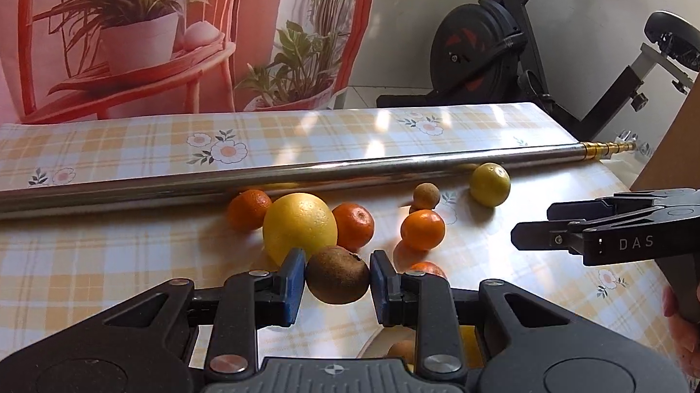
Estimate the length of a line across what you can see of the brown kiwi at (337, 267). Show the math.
Actual size ≈ 2.4 cm
Opposite edges: (337, 245), (337, 305)
Size in pixels = 305 - 245 = 60 px
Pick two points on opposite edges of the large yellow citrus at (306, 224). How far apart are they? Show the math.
Actual size ≈ 5.3 cm
Opposite edges: (263, 235), (334, 217)
Size in pixels = √((334 - 263)² + (235 - 217)²) = 73 px
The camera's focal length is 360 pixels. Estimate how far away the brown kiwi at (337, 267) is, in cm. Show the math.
Distance = focal length × actual size / size in pixels = 360 × 2.4 / 60 = 14.4 cm
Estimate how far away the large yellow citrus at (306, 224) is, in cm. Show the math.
Distance = focal length × actual size / size in pixels = 360 × 5.3 / 73 = 26.1 cm
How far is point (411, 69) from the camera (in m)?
1.599
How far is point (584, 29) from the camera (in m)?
1.040
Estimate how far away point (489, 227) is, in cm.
34.7
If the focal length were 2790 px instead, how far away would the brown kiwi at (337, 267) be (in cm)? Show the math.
Distance = focal length × actual size / size in pixels = 2790 × 2.4 / 60 = 111.6 cm
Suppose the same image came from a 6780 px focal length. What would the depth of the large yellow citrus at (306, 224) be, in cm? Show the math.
Distance = focal length × actual size / size in pixels = 6780 × 5.3 / 73 = 492.2 cm
